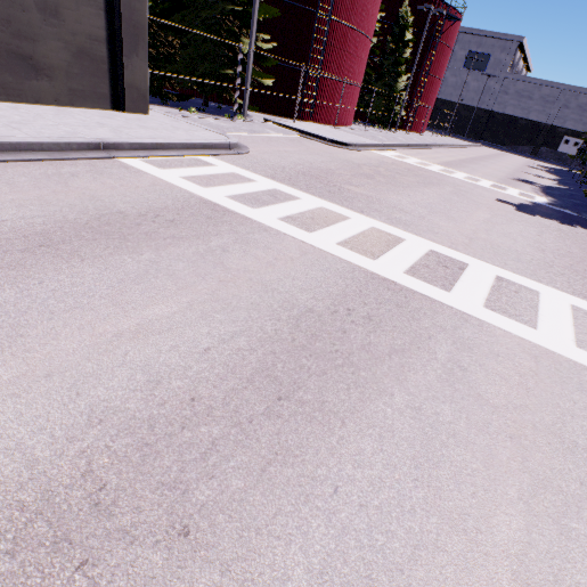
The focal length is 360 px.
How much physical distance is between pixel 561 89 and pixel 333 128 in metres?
54.7

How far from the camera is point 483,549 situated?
7.81 feet

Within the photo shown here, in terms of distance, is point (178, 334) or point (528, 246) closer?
point (178, 334)

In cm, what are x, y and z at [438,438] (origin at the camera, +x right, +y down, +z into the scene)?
(131, 131, 318)

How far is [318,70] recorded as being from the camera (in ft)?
79.3

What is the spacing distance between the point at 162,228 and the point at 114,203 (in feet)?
3.99

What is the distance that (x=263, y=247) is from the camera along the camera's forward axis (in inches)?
240

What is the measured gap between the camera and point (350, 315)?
4.75 meters

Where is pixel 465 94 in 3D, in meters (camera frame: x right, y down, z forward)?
(30.99, -35.70, 64.30)

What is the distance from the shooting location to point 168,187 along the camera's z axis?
25.7ft

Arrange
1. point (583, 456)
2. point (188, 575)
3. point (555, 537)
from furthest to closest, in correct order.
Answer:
point (583, 456), point (555, 537), point (188, 575)

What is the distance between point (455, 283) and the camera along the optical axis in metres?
6.34

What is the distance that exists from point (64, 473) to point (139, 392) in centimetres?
77

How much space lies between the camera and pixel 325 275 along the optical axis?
564 centimetres

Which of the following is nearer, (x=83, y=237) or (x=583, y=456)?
(x=583, y=456)

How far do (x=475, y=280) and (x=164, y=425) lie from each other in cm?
594

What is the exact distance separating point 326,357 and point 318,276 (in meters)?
1.91

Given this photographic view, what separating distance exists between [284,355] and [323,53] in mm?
25642

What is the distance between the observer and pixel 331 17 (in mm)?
23181

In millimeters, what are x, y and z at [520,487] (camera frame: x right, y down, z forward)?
(1889, 1613, 2862)

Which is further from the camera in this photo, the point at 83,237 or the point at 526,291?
the point at 526,291

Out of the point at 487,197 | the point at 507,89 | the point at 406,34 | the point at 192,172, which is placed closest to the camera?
the point at 192,172

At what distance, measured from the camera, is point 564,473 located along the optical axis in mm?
3057
